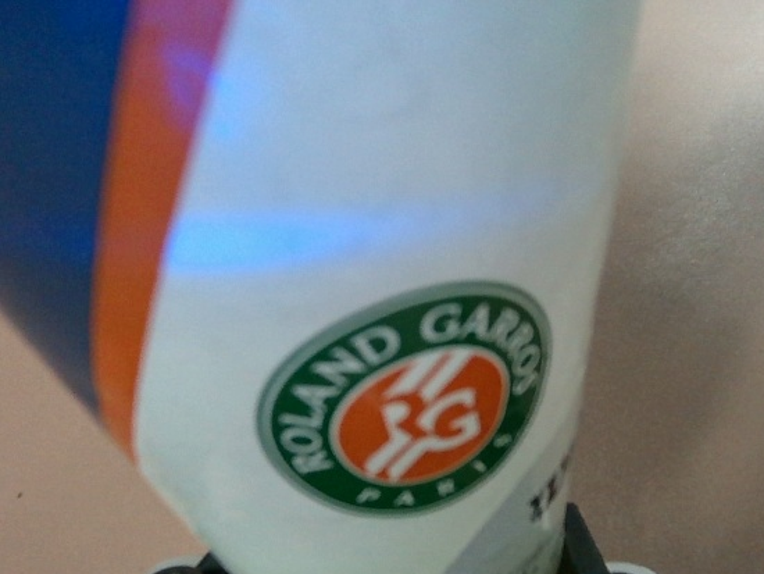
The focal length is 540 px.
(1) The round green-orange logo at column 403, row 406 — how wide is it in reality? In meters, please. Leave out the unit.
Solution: 0.044
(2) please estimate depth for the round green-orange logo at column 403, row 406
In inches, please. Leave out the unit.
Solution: 2.9
